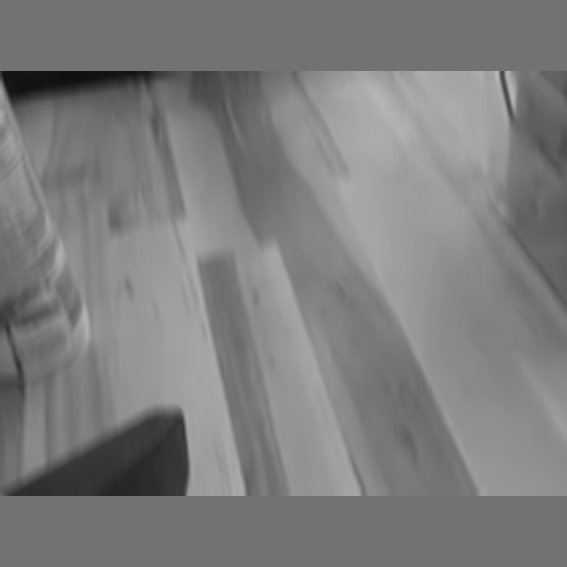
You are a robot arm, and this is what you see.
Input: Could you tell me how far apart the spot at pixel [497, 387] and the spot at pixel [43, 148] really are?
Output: approximately 34.1 cm
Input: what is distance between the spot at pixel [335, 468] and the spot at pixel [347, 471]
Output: approximately 0.5 cm
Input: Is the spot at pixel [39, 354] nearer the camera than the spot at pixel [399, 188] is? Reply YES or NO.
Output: YES
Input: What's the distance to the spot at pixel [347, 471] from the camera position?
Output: approximately 31.1 cm
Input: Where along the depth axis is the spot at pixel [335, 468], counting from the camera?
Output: approximately 31.3 cm
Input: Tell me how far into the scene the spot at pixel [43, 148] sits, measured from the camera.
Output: approximately 52.4 cm
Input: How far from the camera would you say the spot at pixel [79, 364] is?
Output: approximately 37.3 cm
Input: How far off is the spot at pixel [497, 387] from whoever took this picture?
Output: approximately 33.4 cm
